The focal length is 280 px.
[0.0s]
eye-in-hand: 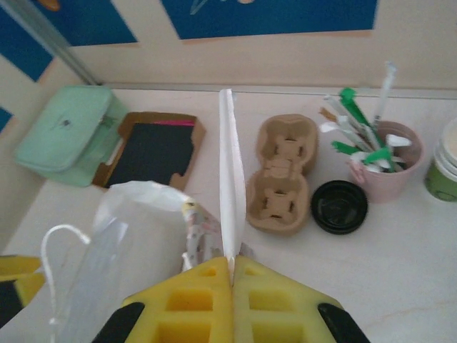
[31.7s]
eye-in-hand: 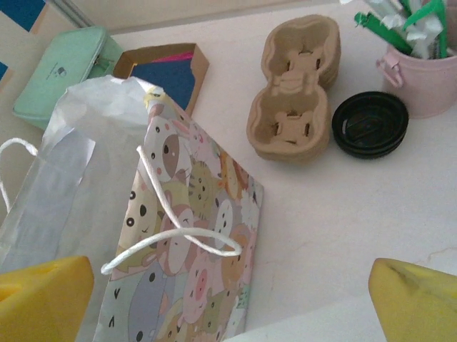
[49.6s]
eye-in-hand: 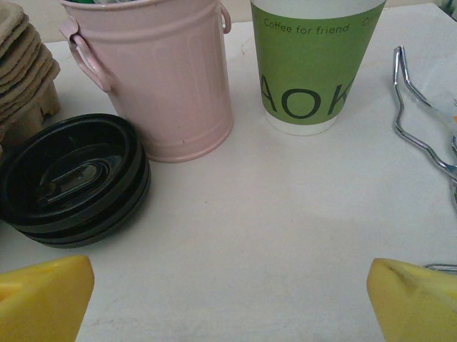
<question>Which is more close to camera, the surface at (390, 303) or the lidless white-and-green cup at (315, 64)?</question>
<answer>the surface at (390, 303)</answer>
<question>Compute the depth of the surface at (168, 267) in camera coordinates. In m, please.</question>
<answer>0.166 metres</answer>
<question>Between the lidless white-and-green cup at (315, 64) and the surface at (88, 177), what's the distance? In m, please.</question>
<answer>0.161 metres</answer>
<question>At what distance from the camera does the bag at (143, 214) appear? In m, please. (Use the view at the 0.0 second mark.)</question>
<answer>0.392 metres</answer>
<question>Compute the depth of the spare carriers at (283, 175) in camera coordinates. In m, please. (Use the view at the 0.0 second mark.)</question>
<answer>0.478 metres</answer>
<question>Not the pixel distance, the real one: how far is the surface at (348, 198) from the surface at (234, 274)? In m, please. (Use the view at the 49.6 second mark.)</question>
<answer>0.090 metres</answer>
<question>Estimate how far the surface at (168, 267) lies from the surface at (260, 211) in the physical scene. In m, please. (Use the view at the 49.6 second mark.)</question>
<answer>0.066 metres</answer>
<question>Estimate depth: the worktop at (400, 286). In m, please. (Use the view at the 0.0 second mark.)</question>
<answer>0.424 metres</answer>
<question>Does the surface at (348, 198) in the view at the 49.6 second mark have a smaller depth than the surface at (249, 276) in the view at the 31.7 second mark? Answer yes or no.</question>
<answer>yes</answer>
